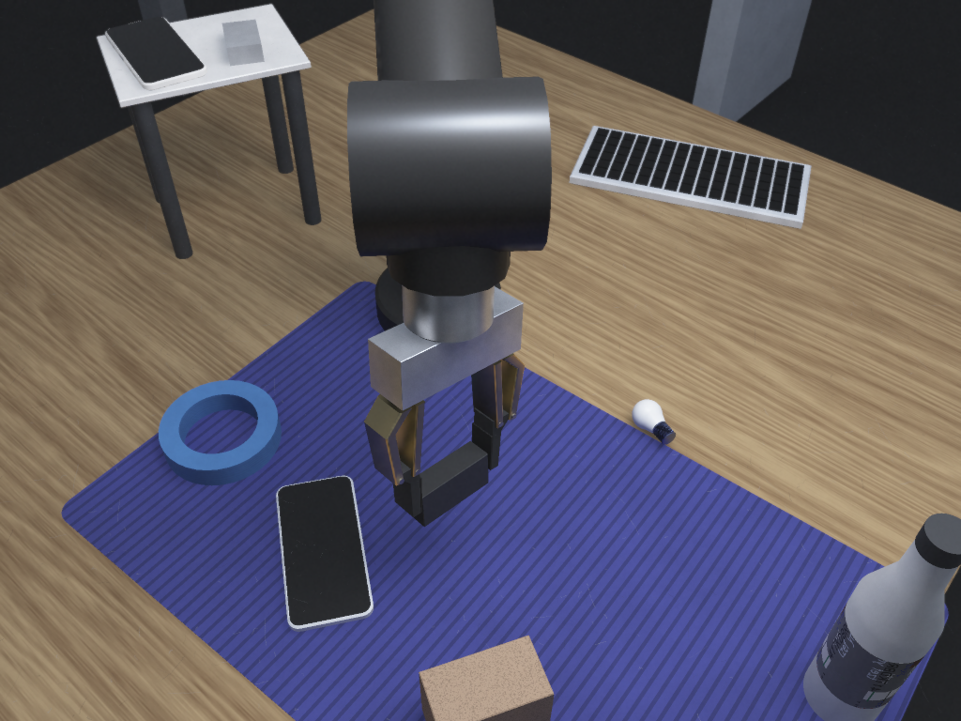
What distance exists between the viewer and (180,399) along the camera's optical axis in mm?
917

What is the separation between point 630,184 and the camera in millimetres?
1195

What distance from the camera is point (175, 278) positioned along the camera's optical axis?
1081 millimetres

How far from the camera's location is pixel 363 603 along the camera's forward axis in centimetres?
78.0

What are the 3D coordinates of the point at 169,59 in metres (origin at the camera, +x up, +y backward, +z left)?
(0.323, -0.982, 0.334)

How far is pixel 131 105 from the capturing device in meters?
0.96

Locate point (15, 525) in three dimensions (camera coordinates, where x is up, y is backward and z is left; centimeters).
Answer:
(-15.1, -84.2, 42.8)

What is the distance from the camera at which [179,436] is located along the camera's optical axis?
0.89 metres

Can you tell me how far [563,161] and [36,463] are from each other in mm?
756

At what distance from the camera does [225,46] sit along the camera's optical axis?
1020 mm

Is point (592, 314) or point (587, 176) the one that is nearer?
point (592, 314)

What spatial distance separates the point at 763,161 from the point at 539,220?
788mm

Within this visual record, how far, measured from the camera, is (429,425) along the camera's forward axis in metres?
0.93

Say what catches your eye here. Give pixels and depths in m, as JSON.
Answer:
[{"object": "phone", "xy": [323, 554], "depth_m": 0.813}, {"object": "keyboard", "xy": [694, 176], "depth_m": 1.204}]

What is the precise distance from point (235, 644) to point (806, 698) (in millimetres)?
468

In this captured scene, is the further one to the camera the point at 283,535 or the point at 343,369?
the point at 343,369

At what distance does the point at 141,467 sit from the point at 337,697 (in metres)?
0.31

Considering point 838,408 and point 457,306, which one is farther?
point 838,408
